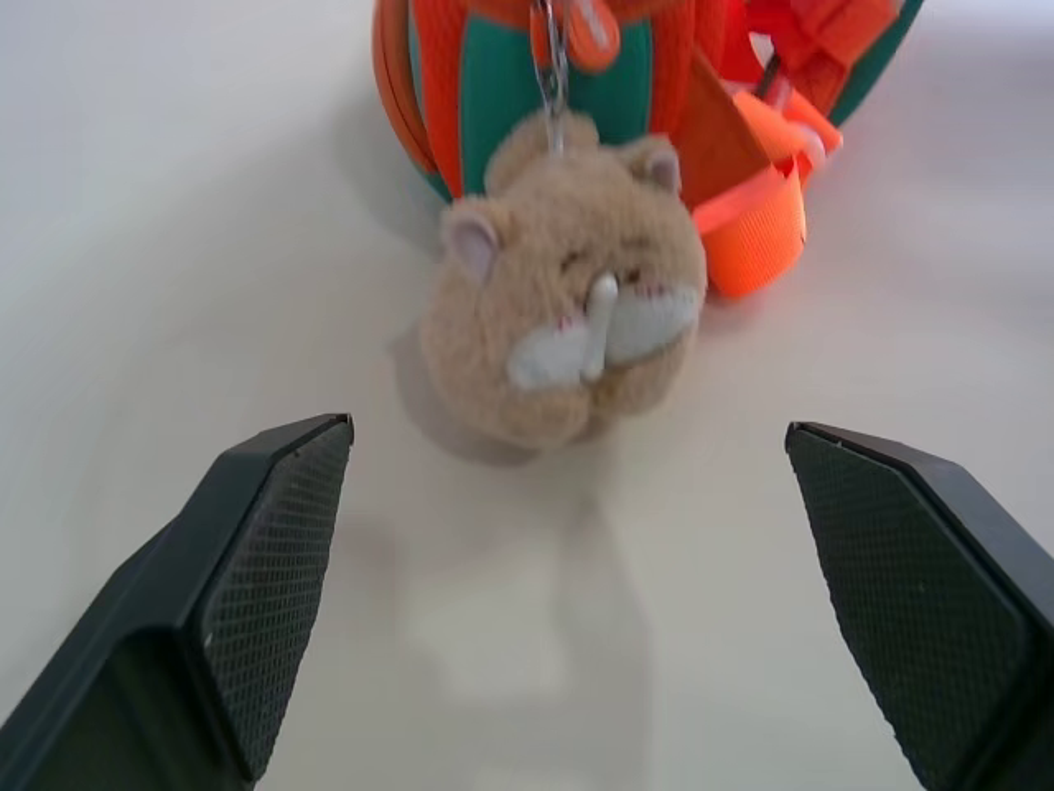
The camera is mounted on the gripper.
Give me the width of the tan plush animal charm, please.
The real width of the tan plush animal charm is roughly 5.9 cm.

